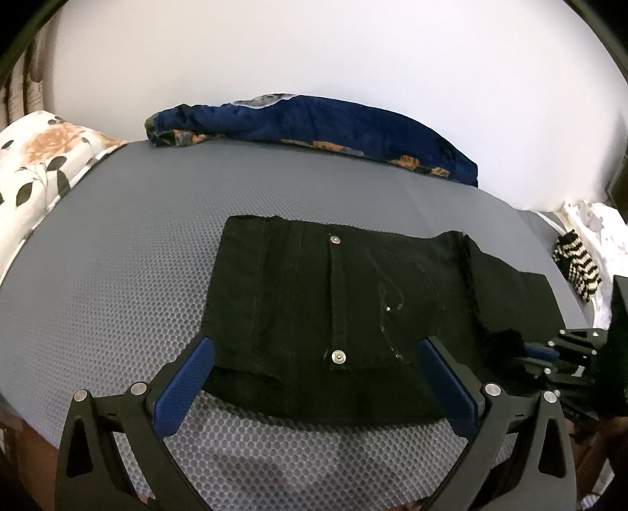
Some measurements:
(1) Identify whichever of the point at (x=451, y=113) and the point at (x=316, y=324) lies farther from the camera. Tell me briefly.
Solution: The point at (x=451, y=113).
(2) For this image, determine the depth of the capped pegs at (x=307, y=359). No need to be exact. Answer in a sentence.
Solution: No capped pegs in view, so I can't say.
(3) Find a dark blue flowered blanket and give the pixel.
Solution: (x=314, y=130)
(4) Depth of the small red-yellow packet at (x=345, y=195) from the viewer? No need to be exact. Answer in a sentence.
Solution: I can't find the small red-yellow packet in this picture.
